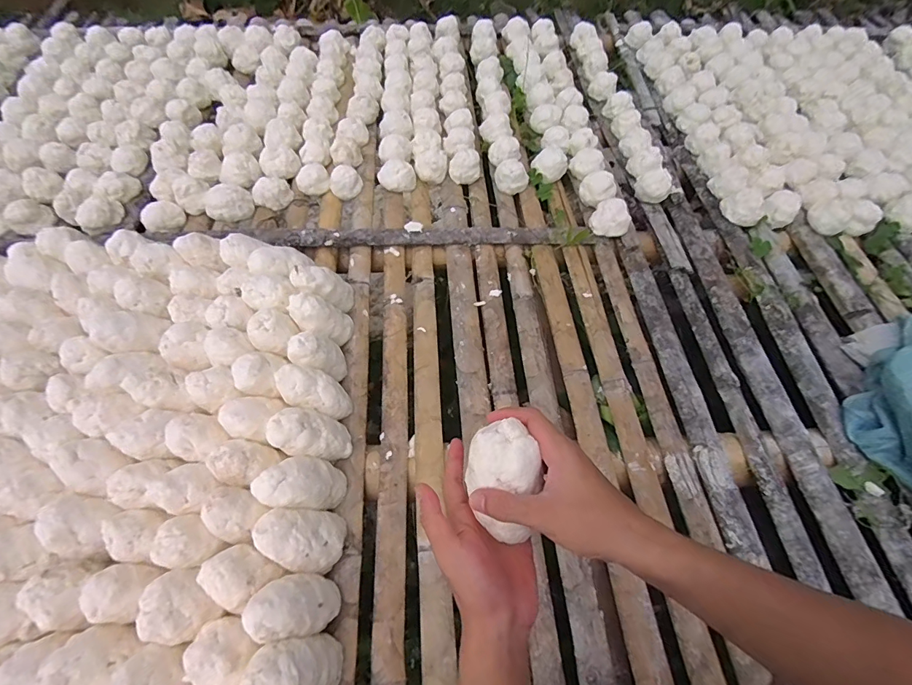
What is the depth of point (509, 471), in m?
0.347
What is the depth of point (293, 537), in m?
0.513
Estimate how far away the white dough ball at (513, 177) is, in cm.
94.8
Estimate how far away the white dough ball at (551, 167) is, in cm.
96.2
